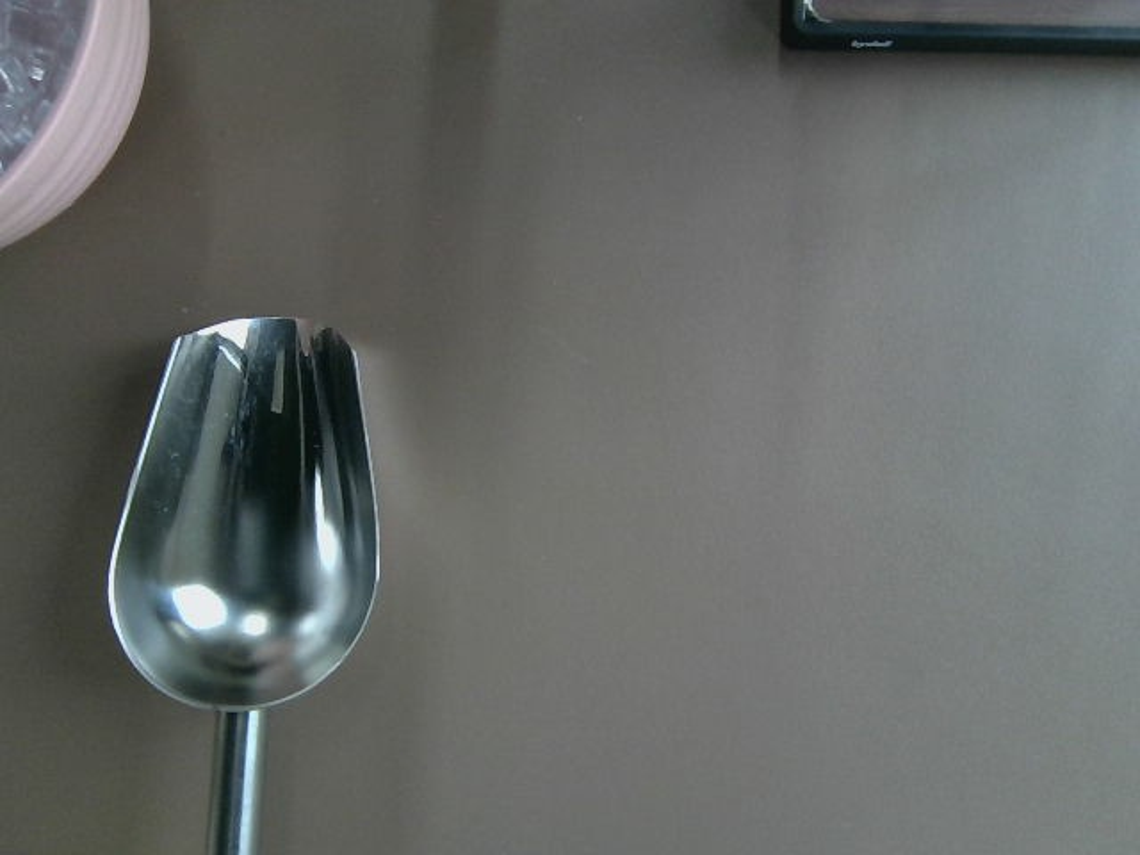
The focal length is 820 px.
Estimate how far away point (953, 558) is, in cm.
34.1
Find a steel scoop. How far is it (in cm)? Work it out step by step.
Position in the image: (243, 561)
Endpoints: (115, 549), (367, 615)
Size in the image = √((367 - 115)² + (615 - 549)²) = 260 px
Actual size ≈ 9.5 cm
Depth = focal length · actual size / size in the image = 820 · 9.5 / 260 = 30.0 cm
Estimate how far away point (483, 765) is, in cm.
34.2
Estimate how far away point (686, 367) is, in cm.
33.6
